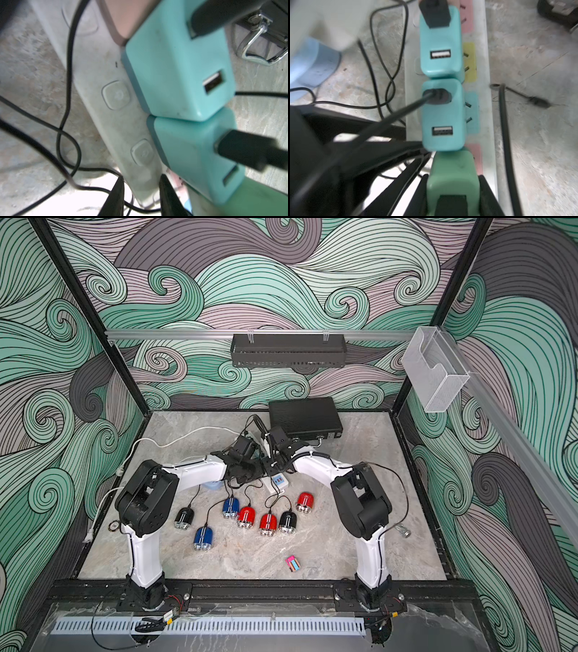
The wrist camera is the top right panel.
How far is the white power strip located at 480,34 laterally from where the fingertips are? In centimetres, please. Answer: right 2.6
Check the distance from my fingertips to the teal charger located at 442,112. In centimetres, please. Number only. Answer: 4.2
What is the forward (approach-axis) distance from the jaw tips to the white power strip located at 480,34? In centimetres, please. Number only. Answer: 8.5
